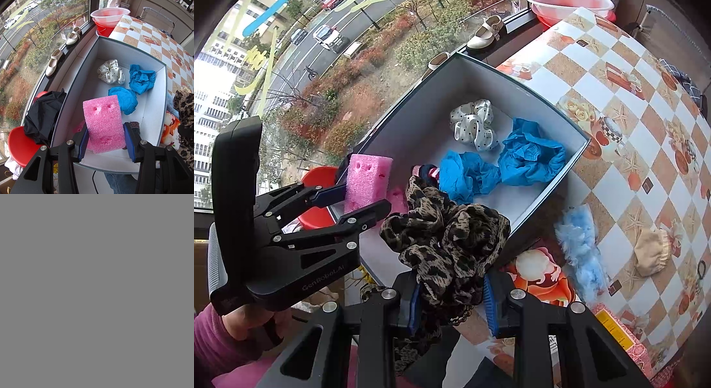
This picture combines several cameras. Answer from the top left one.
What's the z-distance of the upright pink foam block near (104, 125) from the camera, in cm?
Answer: Approximately 10 cm
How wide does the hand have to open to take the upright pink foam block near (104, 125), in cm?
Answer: Approximately 4 cm
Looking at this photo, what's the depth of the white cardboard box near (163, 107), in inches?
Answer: Approximately 7 in
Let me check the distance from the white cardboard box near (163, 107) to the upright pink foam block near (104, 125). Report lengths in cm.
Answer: Approximately 16 cm
